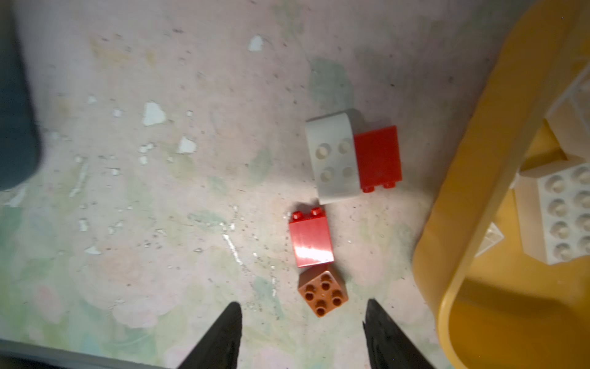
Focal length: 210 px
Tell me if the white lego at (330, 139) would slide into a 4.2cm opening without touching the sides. Yes
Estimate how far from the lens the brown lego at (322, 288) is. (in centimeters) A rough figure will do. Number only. 17
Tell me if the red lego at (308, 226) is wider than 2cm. Yes
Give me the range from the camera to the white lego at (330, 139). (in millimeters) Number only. 147
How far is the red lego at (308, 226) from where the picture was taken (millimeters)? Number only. 165
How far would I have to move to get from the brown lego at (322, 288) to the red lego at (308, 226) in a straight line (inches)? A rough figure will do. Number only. 2
